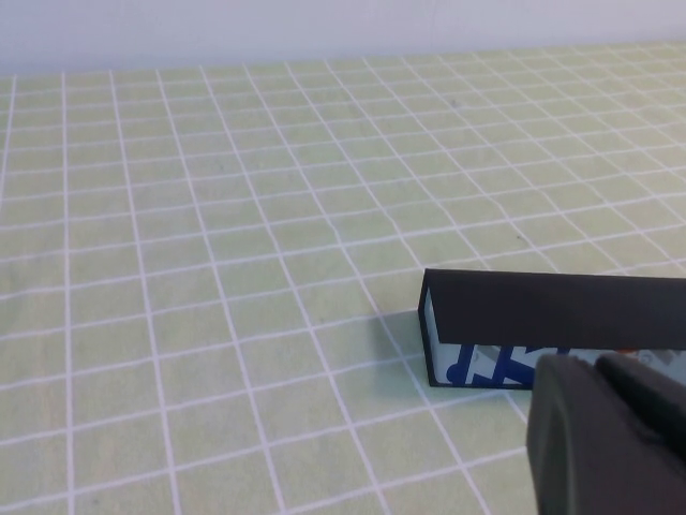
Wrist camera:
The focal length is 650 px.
From the camera, how far is the spot at pixel (53, 486) in centimetres?
32.3cm

How far apart, point to point, are the spot at pixel (392, 56) and the spot at pixel (224, 405) in centimetres?
58.1cm

Work out how far the spot at pixel (135, 284) is from the camera's viewpoint. (in centimetres)
44.7cm

nearer the camera? the spot at pixel (167, 385) or the spot at pixel (392, 56)
the spot at pixel (167, 385)

Does the spot at pixel (220, 334) fall at a range of less than 20cm from the camera? True or false?
false

